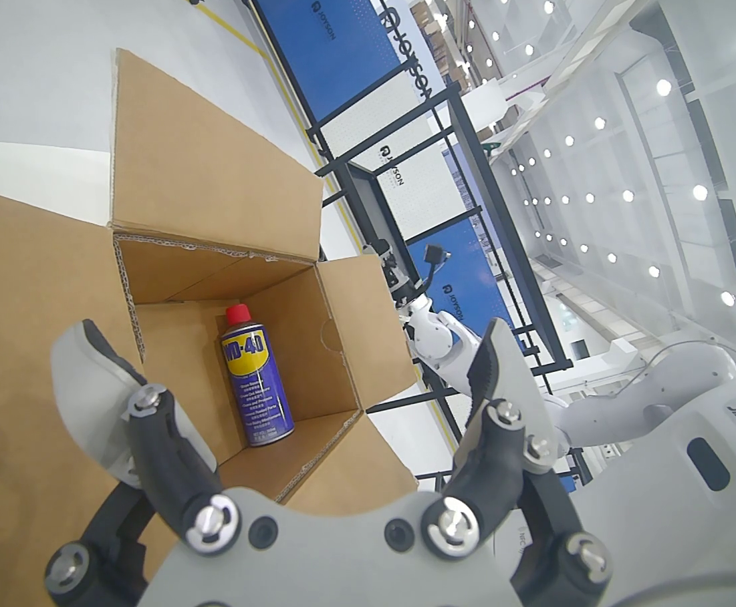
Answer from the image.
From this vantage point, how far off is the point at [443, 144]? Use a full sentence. From the lens, the point at [443, 144] is about 2714 millimetres away.
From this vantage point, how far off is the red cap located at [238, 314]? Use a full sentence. From the lens, the red cap located at [238, 314] is about 437 millimetres away.
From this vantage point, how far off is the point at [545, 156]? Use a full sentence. From the lens, the point at [545, 156] is about 5655 millimetres away.
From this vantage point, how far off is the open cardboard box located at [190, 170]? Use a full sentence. From the lens, the open cardboard box located at [190, 170] is about 243 millimetres away.
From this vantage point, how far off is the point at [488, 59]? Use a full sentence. From the lens, the point at [488, 59] is about 4805 millimetres away.
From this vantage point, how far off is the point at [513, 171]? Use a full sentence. From the lens, the point at [513, 171] is about 5721 millimetres away.
